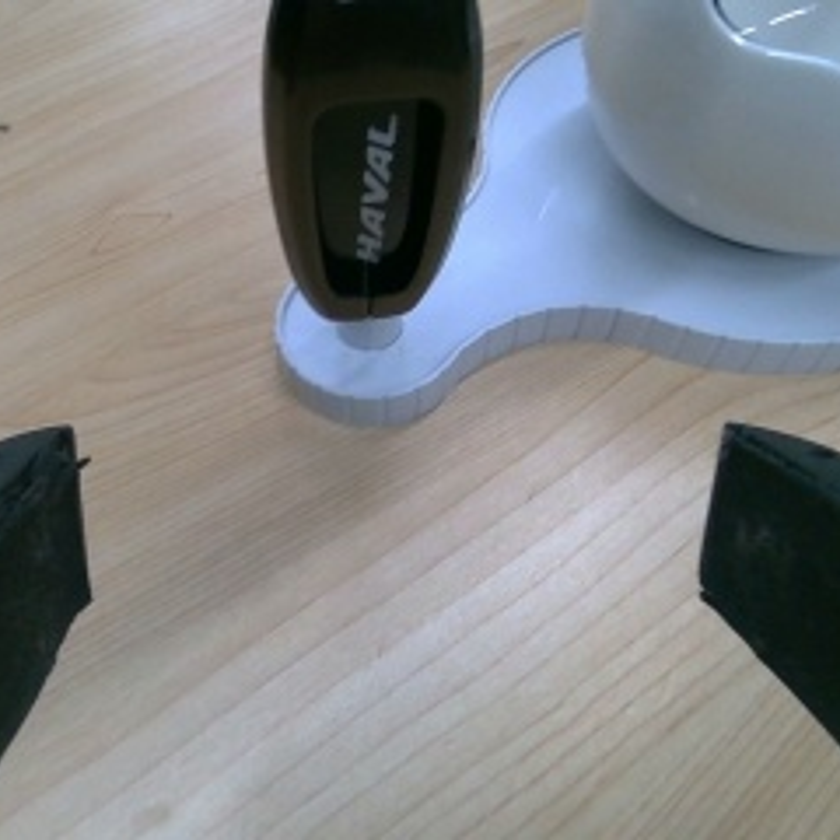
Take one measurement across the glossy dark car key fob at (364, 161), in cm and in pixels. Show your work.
Actual span ≈ 3.8 cm
Edge pixels: (267, 161), (470, 161)
Span in pixels = 470 - 267 = 203 px
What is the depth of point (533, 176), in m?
0.262
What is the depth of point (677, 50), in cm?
18.3
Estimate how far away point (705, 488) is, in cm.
21.1
